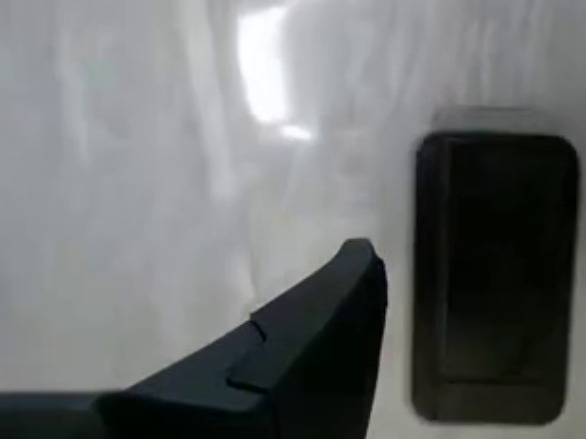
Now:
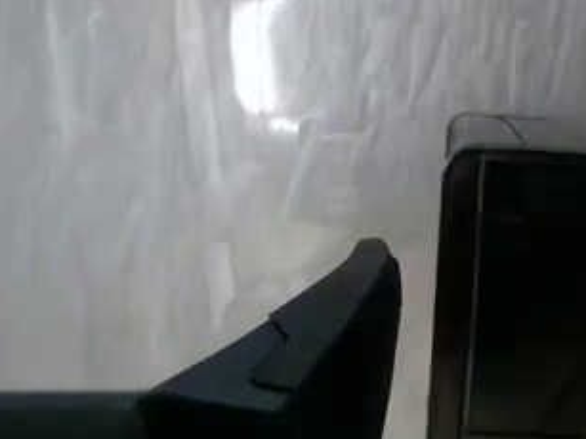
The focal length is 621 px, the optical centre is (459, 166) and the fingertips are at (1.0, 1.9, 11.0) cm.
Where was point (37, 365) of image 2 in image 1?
[70, 360]
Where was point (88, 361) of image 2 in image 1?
[118, 354]
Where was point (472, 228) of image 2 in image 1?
[440, 202]
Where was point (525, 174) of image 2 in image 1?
[485, 154]
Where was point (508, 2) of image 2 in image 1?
[477, 6]
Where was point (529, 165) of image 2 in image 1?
[488, 146]
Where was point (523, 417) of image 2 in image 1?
[492, 366]
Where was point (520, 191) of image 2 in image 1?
[481, 169]
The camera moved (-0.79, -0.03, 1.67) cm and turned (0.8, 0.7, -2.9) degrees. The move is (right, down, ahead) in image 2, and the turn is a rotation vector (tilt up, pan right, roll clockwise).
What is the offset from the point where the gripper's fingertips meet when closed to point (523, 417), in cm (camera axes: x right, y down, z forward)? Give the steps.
Match in image 1: (492, 366)
Lens distortion: small
Corrected for the turn = (492, 366) rotated by (-0.8, -0.7, 2.9) degrees = (474, 377)
Shift in x = 474 - 523 = -49 px
Pixels from centre = 474 - 459 = 15 px
Depth = (focal length · move right - pixels from centre · move ahead) / shift = (621 · (-0.79) - 15 · 1.67) / (-49) = (-490.59 - 25.05) / (-49) = -515.64 / (-49) = 10.5 cm
Right of the camera = (x - centre x) · depth / focal length = (523 - 459) · 10.5 / 621 = 1.1 cm
Down from the camera = (y - centre y) · depth / focal length = (417 - 166) · 10.5 / 621 = 4.2 cm
From the fingertips = (right, down, depth) - fingertips = (1.1, 4.2, 10.5) - (1.0, 1.9, 11.0) = (0.1, 2.3, -0.5) cm
Between the fingers? no
